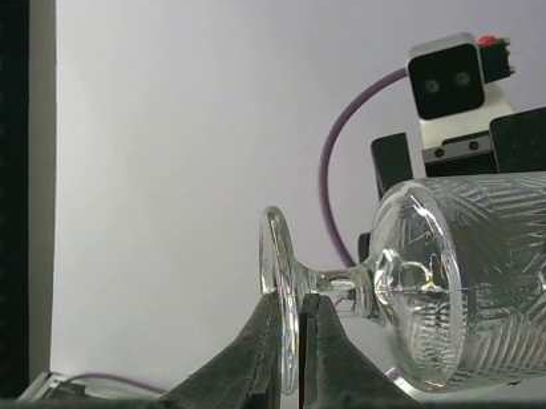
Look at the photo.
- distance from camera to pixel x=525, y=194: 15.6 cm
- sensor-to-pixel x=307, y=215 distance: 77.7 cm
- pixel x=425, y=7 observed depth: 64.9 cm
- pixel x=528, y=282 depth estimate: 14.2 cm
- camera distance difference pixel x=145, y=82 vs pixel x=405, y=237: 60.4 cm
